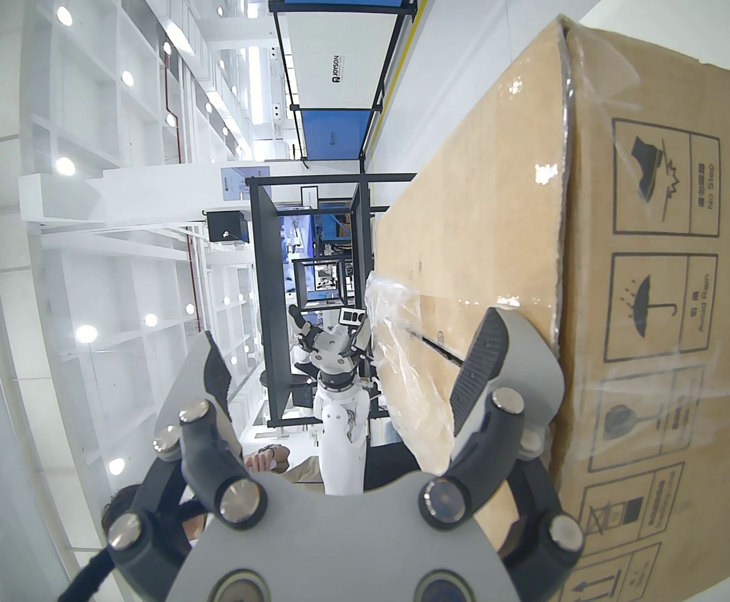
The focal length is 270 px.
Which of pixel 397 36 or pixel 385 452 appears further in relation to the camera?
pixel 397 36

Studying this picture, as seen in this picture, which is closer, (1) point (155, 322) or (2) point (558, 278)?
(2) point (558, 278)

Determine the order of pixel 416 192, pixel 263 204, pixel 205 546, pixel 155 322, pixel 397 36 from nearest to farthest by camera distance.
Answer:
pixel 205 546 < pixel 416 192 < pixel 263 204 < pixel 397 36 < pixel 155 322

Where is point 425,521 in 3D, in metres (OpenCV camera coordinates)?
(0.012, 0.042, 0.052)

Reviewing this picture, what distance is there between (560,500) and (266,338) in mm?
830

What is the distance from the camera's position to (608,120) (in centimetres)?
7.1

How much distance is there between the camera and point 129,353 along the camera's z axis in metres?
3.40

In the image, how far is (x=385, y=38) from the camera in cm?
234.6

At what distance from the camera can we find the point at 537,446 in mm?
71

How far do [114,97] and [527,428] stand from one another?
15.897 ft

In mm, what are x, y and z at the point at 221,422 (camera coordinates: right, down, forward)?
(-39, 34, 77)

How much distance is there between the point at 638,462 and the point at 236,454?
129 mm

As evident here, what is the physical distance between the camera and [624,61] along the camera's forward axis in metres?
0.07

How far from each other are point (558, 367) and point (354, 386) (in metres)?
0.43

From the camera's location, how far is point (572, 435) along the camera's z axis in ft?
0.27

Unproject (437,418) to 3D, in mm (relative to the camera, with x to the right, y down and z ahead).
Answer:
(50, 78, 183)

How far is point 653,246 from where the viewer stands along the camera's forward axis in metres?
0.08

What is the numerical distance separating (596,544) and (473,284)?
106 mm

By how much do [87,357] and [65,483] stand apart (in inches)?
47.53

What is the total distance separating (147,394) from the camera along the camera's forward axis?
3.65 meters

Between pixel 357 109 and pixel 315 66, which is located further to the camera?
pixel 357 109

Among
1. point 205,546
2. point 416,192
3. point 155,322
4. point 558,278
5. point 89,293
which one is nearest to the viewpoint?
point 205,546

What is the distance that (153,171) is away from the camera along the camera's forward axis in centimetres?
317.8
